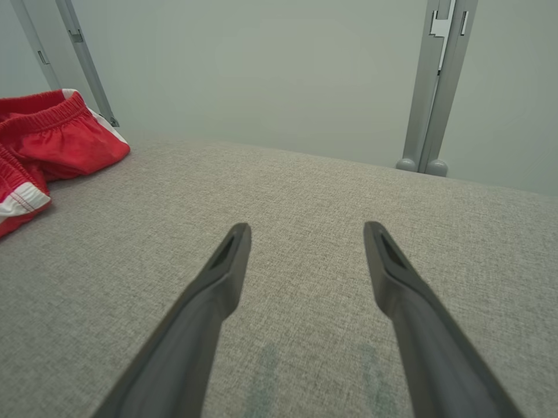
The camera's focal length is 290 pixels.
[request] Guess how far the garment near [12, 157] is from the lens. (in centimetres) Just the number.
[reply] 26.3
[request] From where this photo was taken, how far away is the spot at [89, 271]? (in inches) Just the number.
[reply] 7.7
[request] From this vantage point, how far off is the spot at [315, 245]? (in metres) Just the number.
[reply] 0.194
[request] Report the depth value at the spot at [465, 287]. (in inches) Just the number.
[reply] 6.2
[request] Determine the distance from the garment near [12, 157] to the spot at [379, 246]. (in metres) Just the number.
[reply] 0.326
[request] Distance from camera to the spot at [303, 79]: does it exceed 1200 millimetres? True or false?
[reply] False
